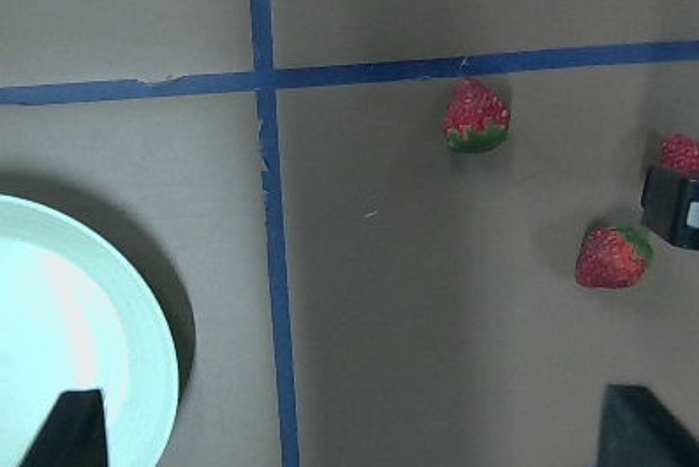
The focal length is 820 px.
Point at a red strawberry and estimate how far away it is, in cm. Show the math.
Location: (476, 124)
Edges: (477, 80), (477, 152)
Size in pixels = 152 - 80 = 72 px
Physical size ~ 3.5 cm
Distance = focal length * physical size / size in pixels = 820 * 3.5 / 72 = 39.9 cm
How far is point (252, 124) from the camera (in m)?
0.414
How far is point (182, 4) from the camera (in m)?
0.399
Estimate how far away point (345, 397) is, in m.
0.453
